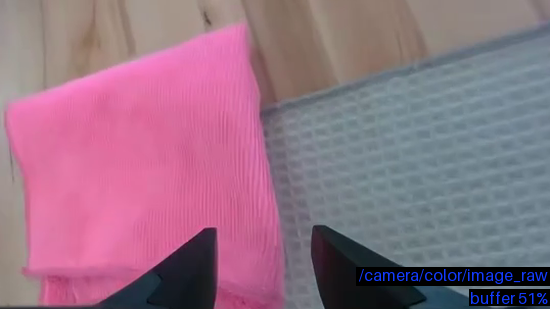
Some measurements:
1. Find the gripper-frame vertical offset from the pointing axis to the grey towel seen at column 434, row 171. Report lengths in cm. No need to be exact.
1 centimeter up
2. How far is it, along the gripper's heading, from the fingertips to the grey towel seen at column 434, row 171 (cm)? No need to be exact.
5 centimeters
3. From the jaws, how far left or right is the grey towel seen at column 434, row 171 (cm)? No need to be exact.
8 centimeters right
